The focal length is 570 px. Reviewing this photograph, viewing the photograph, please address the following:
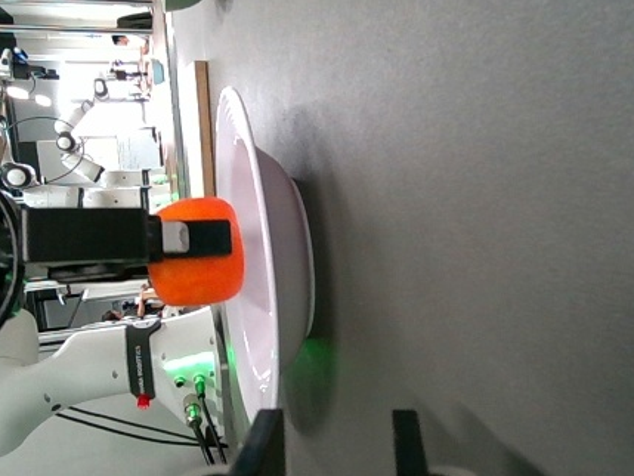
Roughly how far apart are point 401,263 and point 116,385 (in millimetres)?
811

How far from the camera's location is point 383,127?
0.213 m

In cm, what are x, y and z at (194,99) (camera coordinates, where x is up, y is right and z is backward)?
(20.5, -18.0, -86.6)

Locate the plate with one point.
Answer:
(268, 262)

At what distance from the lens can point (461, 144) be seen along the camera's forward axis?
0.526 feet

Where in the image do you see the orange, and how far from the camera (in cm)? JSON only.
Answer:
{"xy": [195, 280], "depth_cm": 34.7}

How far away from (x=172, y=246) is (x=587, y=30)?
265mm

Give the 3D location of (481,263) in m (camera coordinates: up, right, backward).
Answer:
(-0.007, 0.045, -0.155)

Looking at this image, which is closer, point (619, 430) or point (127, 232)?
point (619, 430)

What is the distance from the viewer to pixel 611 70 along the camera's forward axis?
106mm

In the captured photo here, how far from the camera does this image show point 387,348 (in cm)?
22.7

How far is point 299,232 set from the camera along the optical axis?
0.307m

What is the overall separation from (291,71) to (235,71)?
21.9cm

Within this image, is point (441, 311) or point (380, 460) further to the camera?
point (380, 460)

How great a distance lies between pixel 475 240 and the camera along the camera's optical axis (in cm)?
15.7

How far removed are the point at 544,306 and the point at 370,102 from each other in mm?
121

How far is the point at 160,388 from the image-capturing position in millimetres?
924

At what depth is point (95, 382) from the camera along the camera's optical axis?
894 mm

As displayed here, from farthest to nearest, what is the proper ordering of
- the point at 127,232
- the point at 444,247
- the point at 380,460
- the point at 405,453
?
1. the point at 127,232
2. the point at 380,460
3. the point at 444,247
4. the point at 405,453
